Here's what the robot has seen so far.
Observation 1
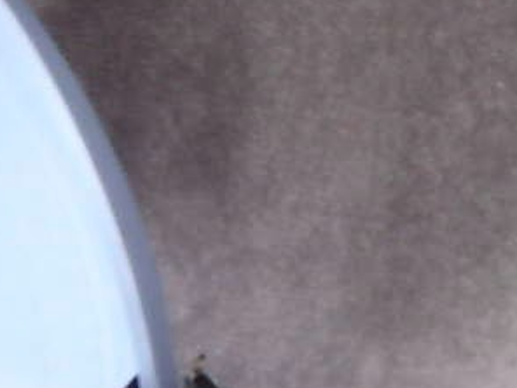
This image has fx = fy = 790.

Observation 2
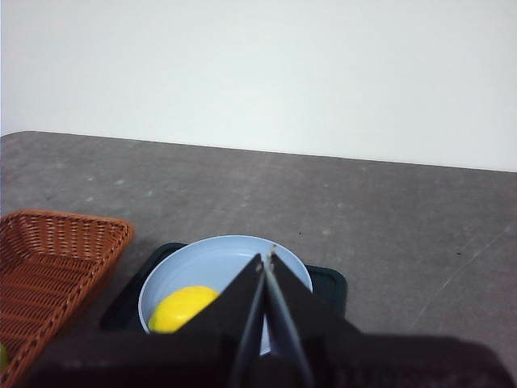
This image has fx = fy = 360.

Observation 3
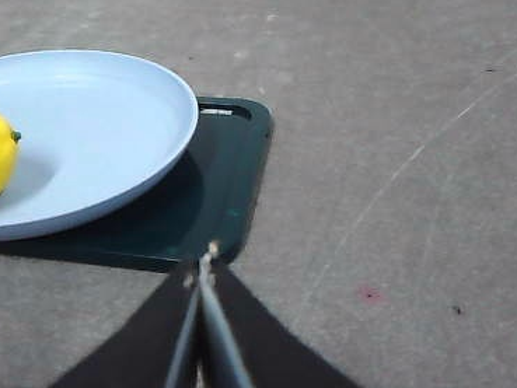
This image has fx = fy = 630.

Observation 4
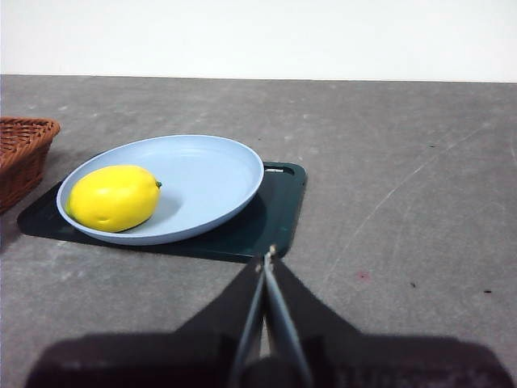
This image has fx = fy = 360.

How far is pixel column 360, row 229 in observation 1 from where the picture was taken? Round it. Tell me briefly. Approximately 24 centimetres.
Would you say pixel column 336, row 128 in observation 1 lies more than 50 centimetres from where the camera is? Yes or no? No.
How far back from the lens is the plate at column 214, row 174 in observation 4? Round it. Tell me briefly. Around 40 centimetres.
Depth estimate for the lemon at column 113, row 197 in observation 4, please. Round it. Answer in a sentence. Its depth is about 30 centimetres.
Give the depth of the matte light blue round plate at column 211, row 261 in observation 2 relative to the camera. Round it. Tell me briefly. Estimated at 48 centimetres.
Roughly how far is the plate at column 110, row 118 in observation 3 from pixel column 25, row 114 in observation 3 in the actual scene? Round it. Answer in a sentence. That's roughly 6 centimetres.
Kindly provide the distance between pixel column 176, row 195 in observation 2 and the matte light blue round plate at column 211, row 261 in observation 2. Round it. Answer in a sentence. They're about 21 centimetres apart.
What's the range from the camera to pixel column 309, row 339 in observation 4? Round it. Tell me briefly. 7 centimetres.
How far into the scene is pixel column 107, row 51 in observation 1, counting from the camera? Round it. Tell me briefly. Somewhere near 28 centimetres.
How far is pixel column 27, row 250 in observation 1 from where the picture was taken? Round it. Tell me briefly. Roughly 15 centimetres from the viewpoint.
